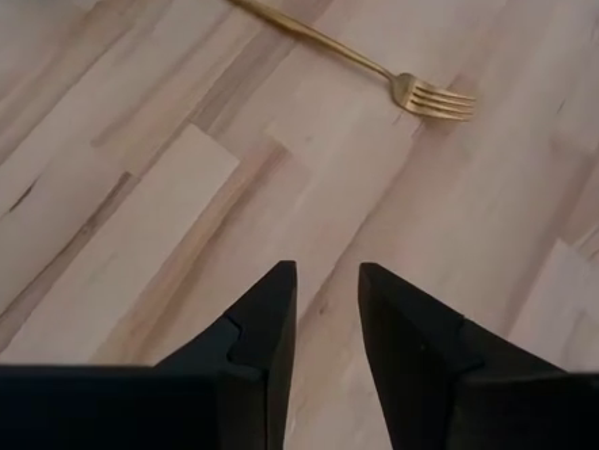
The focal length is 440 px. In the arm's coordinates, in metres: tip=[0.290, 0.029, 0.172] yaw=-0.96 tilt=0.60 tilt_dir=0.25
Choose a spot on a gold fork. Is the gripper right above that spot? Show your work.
Gold fork: pixel (424, 99)
Where the gripper would land: (243, 297)
Gap right in the image: about 0.128 m
Gap up in the image: about 0.143 m
Image right, in the arm's axes = (cos(yaw), sin(yaw)) = (cos(-0.96), sin(-0.96)) = (0.574, -0.819)
Image up, in the arm's axes = (-sin(yaw), cos(yaw)) = (0.819, 0.574)
Move = gap right * image right + gap up * image up = 0.128 * (0.574, -0.819) + 0.143 * (0.819, 0.574) = (0.191, -0.023) m
Target = tip + move = (0.290, 0.029) + (0.191, -0.023) = (0.481, 0.006) m
Length of the move = sqrt(0.191^2 + (-0.023)^2) = 0.192 m
Lined up (within 0.02 m)? 0.192 >= 0.02, so no
